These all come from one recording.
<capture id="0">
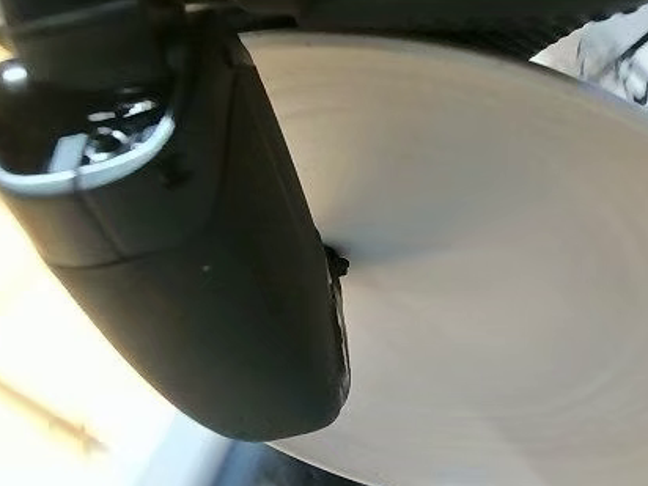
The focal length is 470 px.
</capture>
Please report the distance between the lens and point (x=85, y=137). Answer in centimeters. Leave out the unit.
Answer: 5.2
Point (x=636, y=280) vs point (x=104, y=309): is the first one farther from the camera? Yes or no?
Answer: yes
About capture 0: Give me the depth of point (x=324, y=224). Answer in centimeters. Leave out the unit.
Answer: 11.1
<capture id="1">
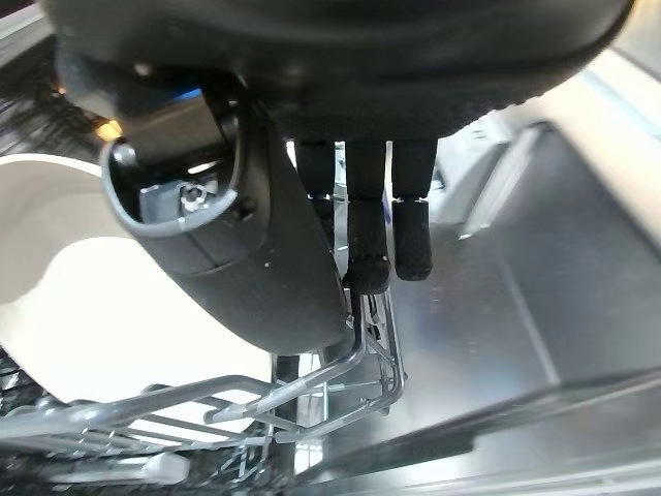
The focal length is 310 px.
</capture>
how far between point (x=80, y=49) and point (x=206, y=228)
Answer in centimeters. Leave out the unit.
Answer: 2.9
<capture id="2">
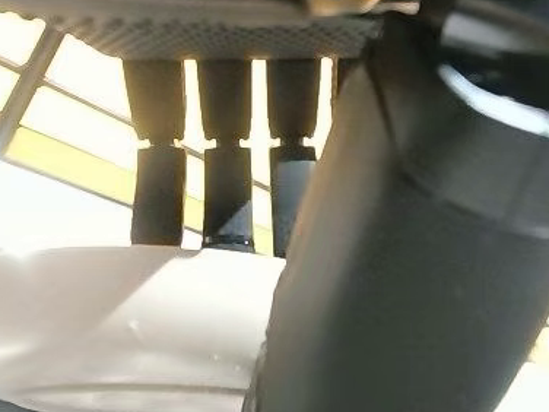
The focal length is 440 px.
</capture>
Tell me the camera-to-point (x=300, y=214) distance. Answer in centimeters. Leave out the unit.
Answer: 7.2
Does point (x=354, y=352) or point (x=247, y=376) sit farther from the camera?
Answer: point (x=247, y=376)
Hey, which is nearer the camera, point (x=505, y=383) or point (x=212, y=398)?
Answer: point (x=505, y=383)
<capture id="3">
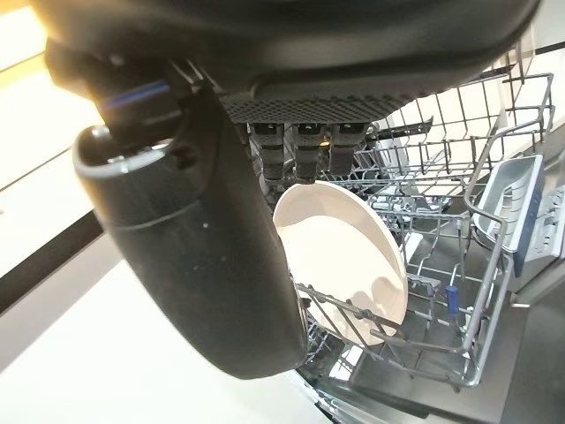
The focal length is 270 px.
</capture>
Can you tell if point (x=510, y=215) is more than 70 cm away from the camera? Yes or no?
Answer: no
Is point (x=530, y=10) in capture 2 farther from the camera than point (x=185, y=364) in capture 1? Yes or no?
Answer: no
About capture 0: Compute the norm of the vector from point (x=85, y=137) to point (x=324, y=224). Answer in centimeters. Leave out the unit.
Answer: 6.4
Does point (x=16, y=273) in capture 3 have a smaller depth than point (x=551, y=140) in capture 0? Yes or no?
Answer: no
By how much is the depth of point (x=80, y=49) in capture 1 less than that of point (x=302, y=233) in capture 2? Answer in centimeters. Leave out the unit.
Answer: 2.8
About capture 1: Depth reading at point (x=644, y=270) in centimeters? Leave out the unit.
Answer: 19.9
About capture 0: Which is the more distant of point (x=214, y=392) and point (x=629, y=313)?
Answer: point (x=629, y=313)
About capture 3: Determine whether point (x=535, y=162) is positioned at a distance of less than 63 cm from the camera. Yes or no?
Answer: yes
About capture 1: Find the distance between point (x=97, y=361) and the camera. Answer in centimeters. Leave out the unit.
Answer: 23.1
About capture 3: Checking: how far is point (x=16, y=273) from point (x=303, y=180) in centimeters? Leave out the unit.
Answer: 26.6
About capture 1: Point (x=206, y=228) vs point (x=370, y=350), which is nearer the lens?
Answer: point (x=206, y=228)
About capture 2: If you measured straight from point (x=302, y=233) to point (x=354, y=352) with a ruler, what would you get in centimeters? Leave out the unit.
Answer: 1.9
